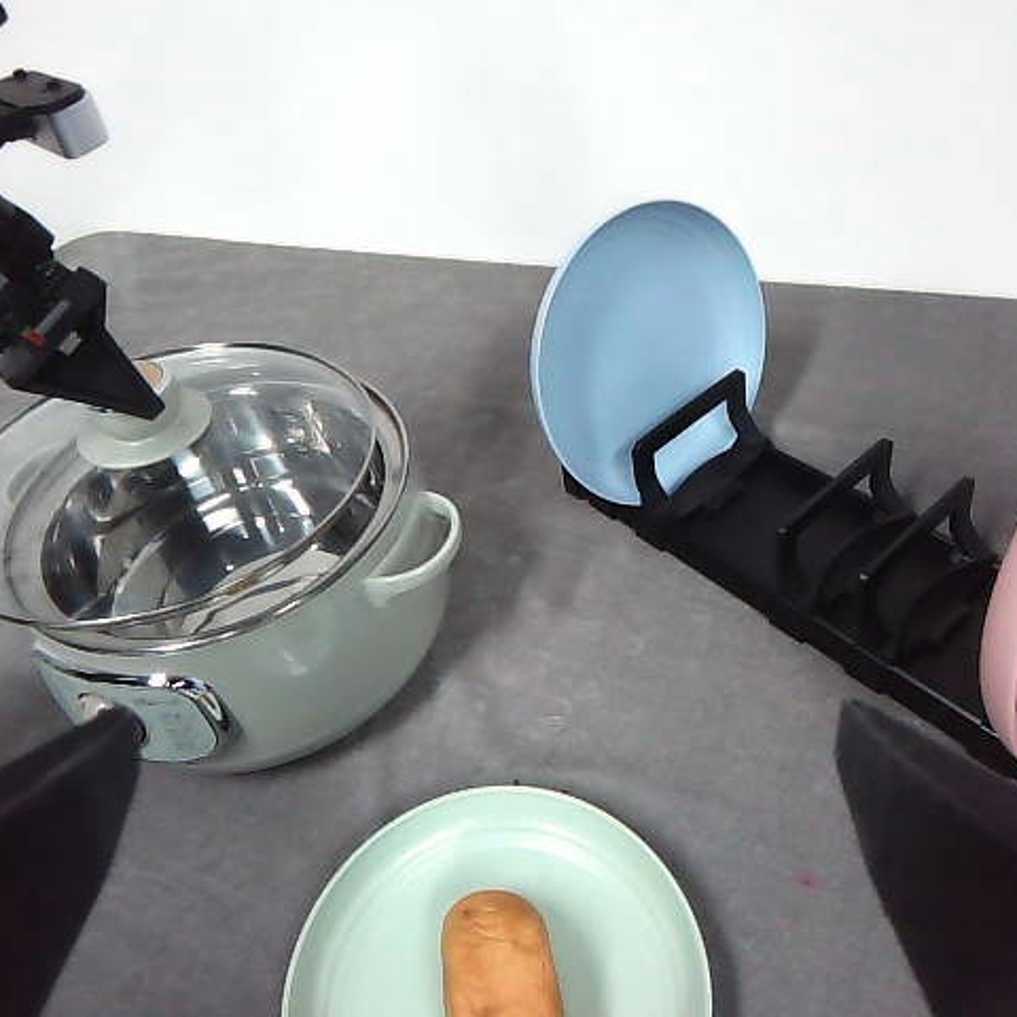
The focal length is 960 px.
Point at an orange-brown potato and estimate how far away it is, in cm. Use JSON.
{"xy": [496, 941], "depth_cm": 42.9}
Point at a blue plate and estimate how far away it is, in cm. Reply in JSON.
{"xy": [651, 312], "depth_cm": 65.0}
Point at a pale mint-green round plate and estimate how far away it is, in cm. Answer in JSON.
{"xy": [628, 948], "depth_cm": 46.4}
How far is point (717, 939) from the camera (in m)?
0.470
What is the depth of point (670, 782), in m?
0.532
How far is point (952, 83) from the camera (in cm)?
70.0
